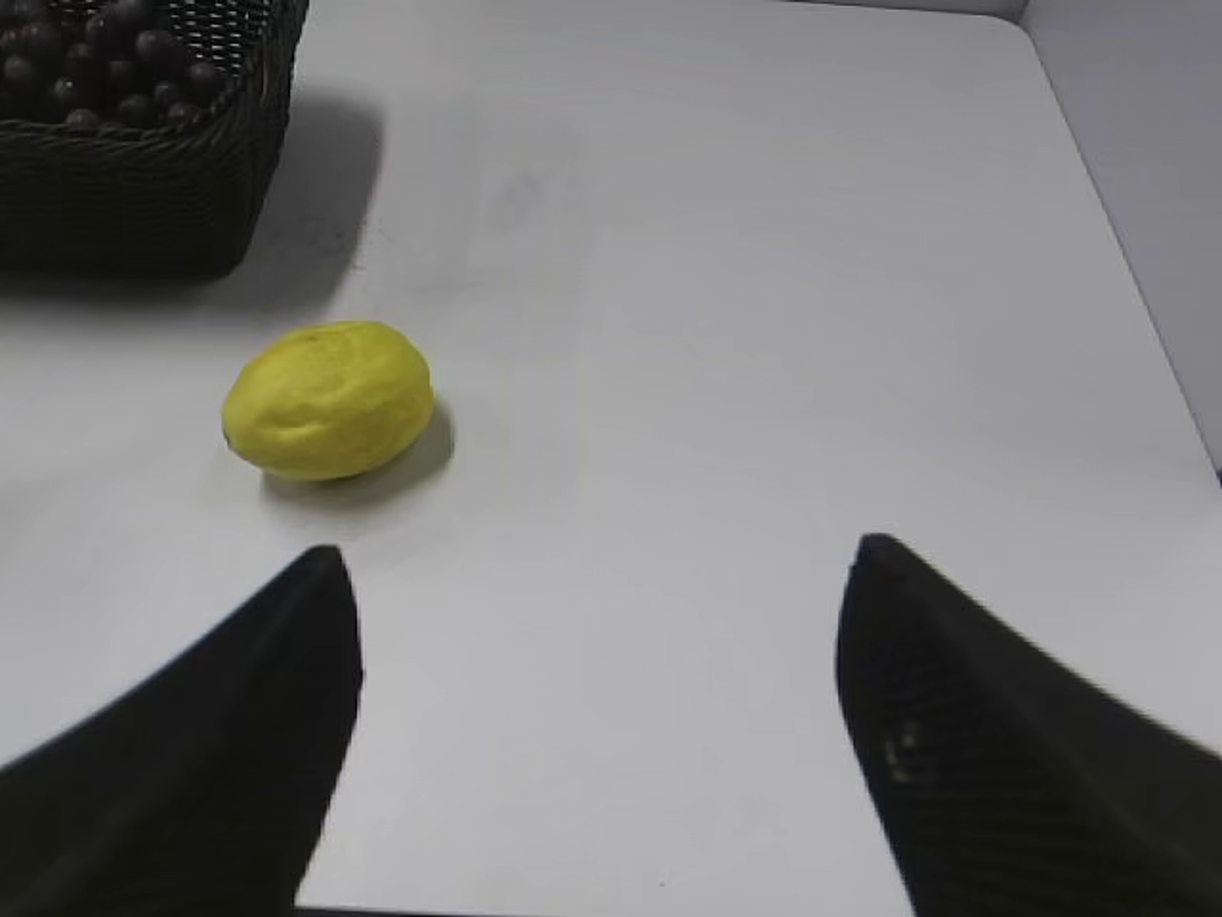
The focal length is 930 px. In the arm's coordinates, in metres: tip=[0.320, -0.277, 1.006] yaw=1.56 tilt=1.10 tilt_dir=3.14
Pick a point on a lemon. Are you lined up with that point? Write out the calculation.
Lemon: pixel (331, 398)
Going straight down, the gripper lands: below the picture
Offset right in the picture ≈ -0.102 m
Offset up in the picture ≈ 0.178 m
Picture right, in the arm's axes = (cos(yaw), sin(yaw)) = (cos(1.56), sin(1.56)) = (0.011, 1.000)
Picture up, in the arm's axes = (-sin(yaw), cos(yaw)) = (-1.000, 0.011)
Move = offset right × picture right + offset up × picture up = -0.102 × (0.011, 1.000) + 0.178 × (-1.000, 0.011) = (-0.179, -0.100) m
New position = tip + move = (0.320, -0.277) + (-0.179, -0.100) = (0.141, -0.377) m
Distance to move = √((-0.179)² + (-0.100)²) = 0.205 m
Lined up (within 0.02 m)? 0.205 ≥ 0.02, so no
